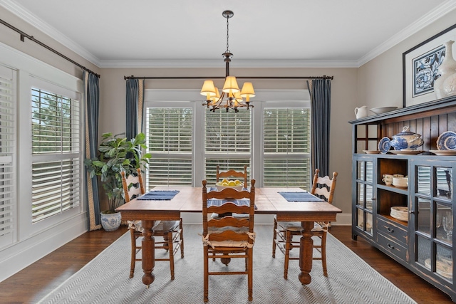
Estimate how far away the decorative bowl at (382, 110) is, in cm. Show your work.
Endpoints: (370, 110), (398, 108)
True size ≈ 34.5 cm
Apparent size = √((398 - 370)² + (110 - 108)²) = 28 px
Focal length ≈ 250 px
Distance from the camera = focal length × true size / apparent size = 250 × 34.5 / 28 = 308.0 cm
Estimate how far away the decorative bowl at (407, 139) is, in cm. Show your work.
Endpoints: (391, 140), (423, 140)
True size ≈ 33.9 cm
Apparent size = 423 - 391 = 32 px
Distance from the camera = focal length × true size / apparent size = 250 × 33.9 / 32 = 264.8 cm
